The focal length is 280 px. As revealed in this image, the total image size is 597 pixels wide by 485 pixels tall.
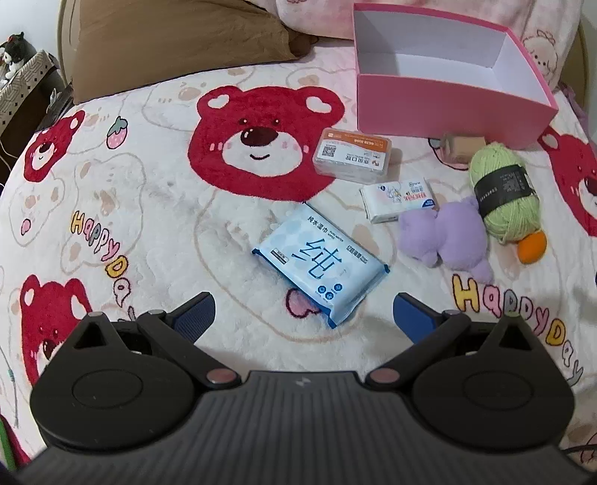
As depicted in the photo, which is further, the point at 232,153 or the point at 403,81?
the point at 232,153

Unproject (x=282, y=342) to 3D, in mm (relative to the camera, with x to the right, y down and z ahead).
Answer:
(-17, 107, 251)

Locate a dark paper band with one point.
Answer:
(501,194)

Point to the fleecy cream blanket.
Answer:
(156,223)

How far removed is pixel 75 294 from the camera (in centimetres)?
29.3

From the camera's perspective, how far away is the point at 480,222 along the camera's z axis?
0.826ft

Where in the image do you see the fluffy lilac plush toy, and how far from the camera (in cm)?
[446, 234], 25.6 cm

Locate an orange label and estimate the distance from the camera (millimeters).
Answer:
(360, 140), 319 millimeters

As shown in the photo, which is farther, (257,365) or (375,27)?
(375,27)

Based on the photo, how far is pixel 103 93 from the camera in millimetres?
484

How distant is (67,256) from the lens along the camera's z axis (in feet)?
1.07

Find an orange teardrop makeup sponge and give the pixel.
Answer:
(531, 246)

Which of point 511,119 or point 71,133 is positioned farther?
point 71,133

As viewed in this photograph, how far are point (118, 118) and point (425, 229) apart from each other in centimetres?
57.6

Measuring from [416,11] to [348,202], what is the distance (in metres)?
0.34

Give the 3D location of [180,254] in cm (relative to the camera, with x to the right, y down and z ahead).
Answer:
(-13.9, 2.8, 30.3)

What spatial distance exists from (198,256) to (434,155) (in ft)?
1.07

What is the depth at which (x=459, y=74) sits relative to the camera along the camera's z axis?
1.220ft

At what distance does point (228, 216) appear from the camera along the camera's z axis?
326 mm

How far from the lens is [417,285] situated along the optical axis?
0.27 meters

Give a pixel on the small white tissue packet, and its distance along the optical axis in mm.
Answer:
(401, 199), 293 mm

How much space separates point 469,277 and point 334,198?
18.0 centimetres

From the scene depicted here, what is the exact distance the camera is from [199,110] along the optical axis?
41.5 centimetres
